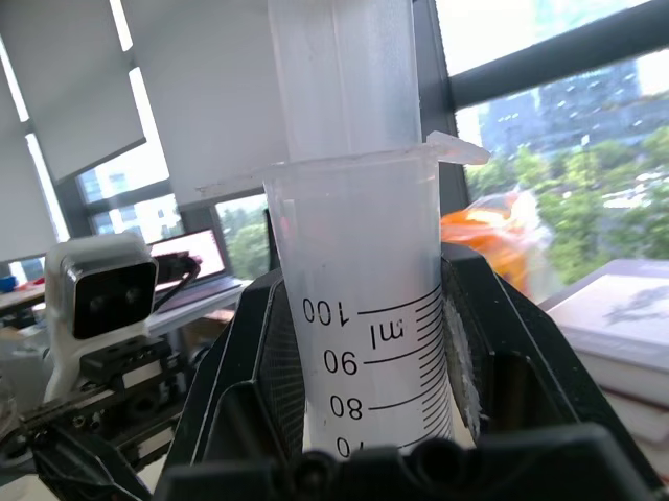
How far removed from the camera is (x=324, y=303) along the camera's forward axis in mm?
77

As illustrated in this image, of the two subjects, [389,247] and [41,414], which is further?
[41,414]

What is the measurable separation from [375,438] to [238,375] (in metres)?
0.038

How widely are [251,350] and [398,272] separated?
2.9 cm

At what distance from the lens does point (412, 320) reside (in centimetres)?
7.8

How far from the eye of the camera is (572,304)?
0.473m

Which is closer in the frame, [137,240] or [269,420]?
[269,420]

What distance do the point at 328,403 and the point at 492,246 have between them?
1.601 ft

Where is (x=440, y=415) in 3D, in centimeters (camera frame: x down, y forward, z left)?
(3.6, 8.9, -2.4)

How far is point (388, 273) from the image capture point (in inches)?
2.95

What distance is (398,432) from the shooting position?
0.278 ft

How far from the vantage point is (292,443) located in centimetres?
6.9

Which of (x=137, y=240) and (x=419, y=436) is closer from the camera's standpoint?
(x=419, y=436)

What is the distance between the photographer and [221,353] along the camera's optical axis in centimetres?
6.7

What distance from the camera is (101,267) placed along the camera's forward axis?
0.181 metres

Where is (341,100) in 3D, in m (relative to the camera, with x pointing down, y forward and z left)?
(-0.027, 0.074, -0.002)

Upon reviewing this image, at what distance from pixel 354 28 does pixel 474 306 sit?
5.2 centimetres

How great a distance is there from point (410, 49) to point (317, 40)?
0.018 meters

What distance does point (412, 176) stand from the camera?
0.074 m

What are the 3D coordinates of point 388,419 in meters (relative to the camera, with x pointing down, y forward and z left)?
(0.034, 0.083, -0.012)
